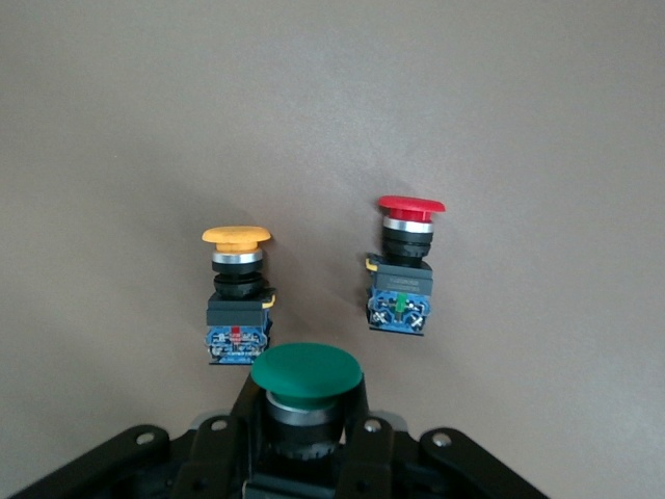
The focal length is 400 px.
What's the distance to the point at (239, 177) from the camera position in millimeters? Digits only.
250
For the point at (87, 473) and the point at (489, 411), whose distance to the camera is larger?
point at (489, 411)
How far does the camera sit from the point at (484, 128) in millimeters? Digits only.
243
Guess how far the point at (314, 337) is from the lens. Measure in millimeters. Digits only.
262
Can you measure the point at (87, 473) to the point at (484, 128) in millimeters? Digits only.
246
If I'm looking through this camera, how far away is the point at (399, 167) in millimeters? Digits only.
247
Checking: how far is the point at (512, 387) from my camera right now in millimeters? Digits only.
263
